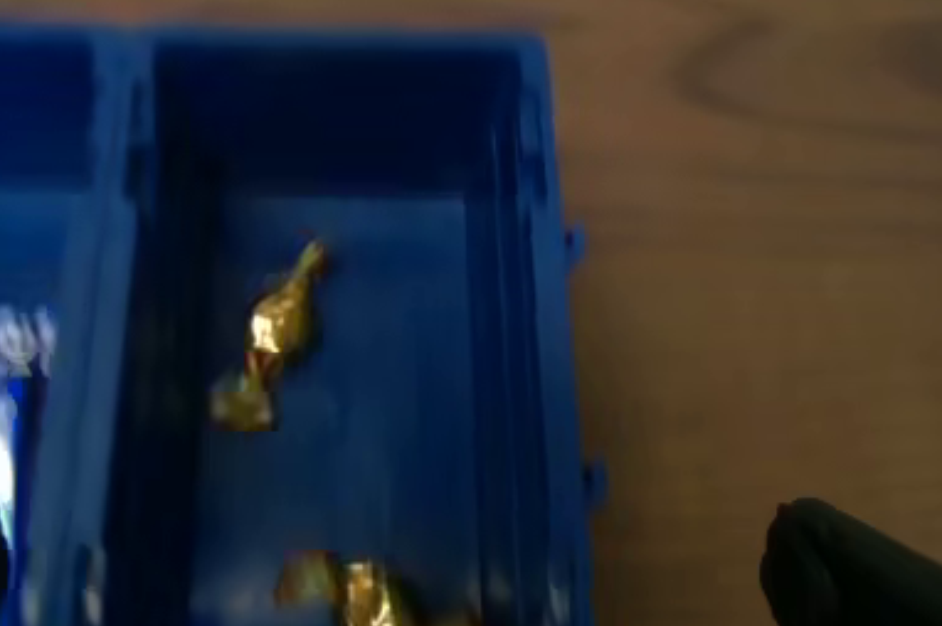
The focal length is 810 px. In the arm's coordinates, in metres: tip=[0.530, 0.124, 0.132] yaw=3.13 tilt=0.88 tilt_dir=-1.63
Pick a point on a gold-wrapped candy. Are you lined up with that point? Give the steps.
Gold-wrapped candy: pixel (284, 309)
Going straight down, the gripper lands at: (371, 541)
Gap right in the image ≈ -0.029 m
Gap up in the image ≈ 0.064 m
Image right, in the arm's axes = (cos(yaw), sin(yaw)) = (cos(3.13), sin(3.13)) = (-1.000, 0.012)
Image up, in the arm's axes = (-sin(yaw), cos(yaw)) = (-0.012, -1.000)
Move = gap right × image right + gap up × image up = -0.029 × (-1.000, 0.012) + 0.064 × (-0.012, -1.000) = (0.028, -0.064) m
New position = tip + move = (0.530, 0.124) + (0.028, -0.064) = (0.558, 0.060) m
Length of the move = √(0.028² + (-0.064)²) = 0.070 m
Lined up (within 0.02 m)? 0.070 ≥ 0.02, so no
